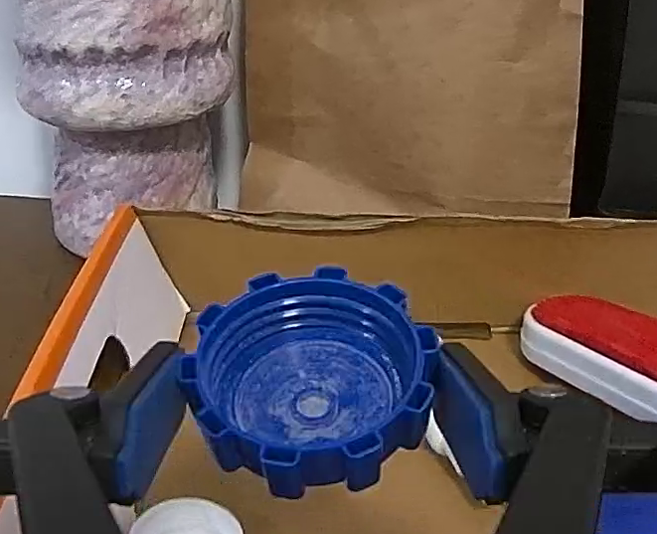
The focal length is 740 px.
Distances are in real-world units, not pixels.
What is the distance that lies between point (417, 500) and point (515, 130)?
0.737 feet

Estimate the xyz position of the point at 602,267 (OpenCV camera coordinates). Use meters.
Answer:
(0.148, 0.002, 0.382)

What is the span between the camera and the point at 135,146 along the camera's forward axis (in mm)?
414

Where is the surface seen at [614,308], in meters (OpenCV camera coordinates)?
(0.146, 0.024, 0.359)

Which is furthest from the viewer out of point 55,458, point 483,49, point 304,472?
point 483,49

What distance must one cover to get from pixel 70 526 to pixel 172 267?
314 mm

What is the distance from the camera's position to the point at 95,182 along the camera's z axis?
42.1cm

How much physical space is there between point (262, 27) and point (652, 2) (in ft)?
0.756

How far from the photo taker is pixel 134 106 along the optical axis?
0.382 m

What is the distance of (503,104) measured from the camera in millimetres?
412

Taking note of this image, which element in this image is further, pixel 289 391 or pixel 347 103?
pixel 347 103

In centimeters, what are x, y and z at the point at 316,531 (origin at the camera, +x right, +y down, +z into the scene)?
(-0.4, 10.5, 28.0)

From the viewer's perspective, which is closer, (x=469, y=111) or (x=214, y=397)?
(x=214, y=397)

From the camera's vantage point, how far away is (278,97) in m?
0.449

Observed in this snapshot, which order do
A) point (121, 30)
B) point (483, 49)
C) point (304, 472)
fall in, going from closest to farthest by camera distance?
1. point (304, 472)
2. point (121, 30)
3. point (483, 49)

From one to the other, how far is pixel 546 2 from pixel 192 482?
314 millimetres

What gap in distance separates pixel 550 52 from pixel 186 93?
20.9cm

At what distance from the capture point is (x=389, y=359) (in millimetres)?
155

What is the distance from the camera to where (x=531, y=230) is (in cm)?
37.1

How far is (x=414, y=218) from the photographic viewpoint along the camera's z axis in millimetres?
368

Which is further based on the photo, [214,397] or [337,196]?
[337,196]

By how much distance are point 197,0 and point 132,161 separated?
3.96 inches

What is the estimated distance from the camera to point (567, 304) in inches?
14.61
